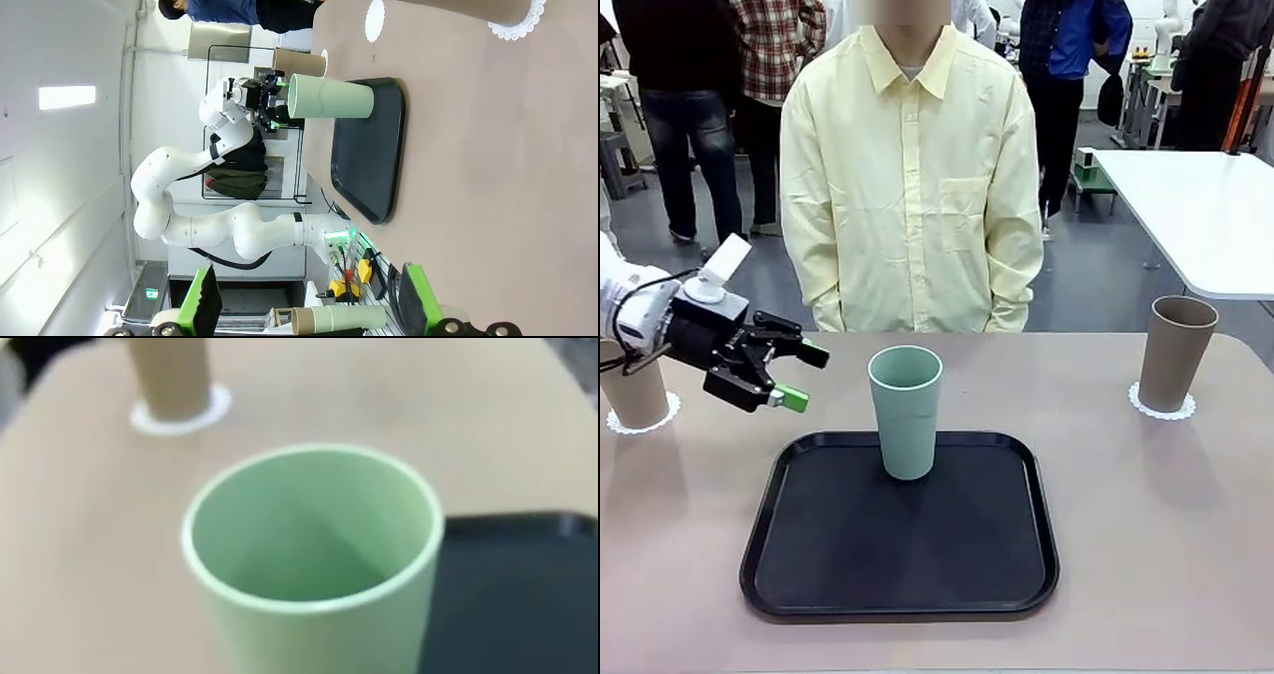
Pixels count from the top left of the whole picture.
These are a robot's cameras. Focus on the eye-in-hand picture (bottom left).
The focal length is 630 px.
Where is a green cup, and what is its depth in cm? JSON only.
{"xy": [318, 621], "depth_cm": 18.0}
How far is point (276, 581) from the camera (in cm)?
26.3
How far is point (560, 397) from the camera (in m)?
0.584
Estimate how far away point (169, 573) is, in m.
0.417
